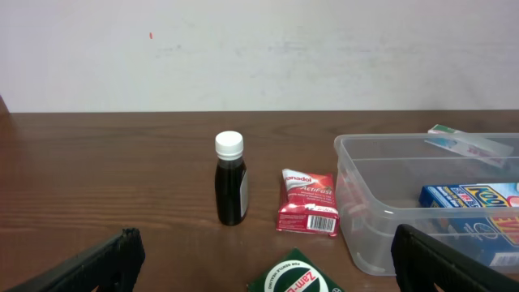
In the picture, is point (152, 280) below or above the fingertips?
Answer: Below.
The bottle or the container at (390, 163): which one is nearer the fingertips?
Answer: The bottle.
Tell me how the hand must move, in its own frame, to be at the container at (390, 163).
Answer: Right by 15.5 cm, down by 8.4 cm and forward by 20.3 cm.
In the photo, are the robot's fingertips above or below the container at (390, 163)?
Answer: Below.
